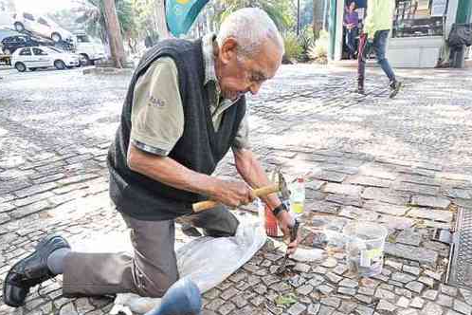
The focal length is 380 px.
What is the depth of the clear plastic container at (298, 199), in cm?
300.4
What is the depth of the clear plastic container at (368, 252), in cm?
232.2
